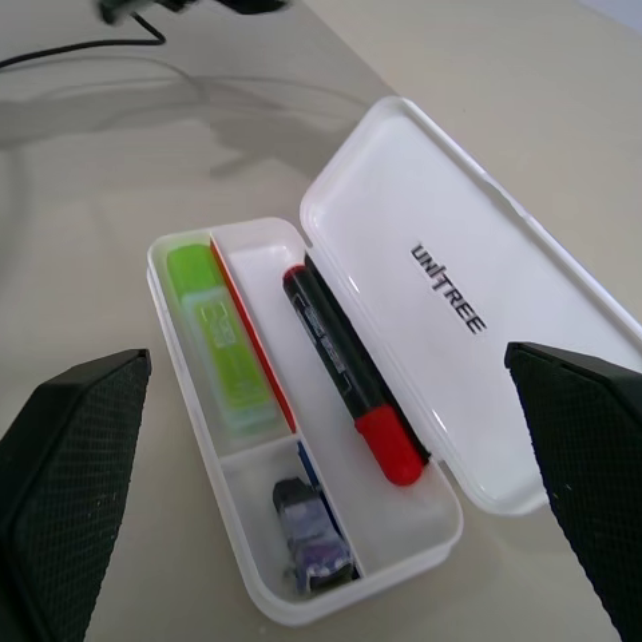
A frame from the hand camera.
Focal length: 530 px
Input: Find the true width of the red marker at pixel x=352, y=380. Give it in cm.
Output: 1.5 centimeters
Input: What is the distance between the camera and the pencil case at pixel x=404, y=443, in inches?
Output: 8.5 inches
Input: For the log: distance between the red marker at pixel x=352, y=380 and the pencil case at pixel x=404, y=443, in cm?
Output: 3.6 centimeters
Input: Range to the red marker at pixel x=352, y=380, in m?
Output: 0.235 meters
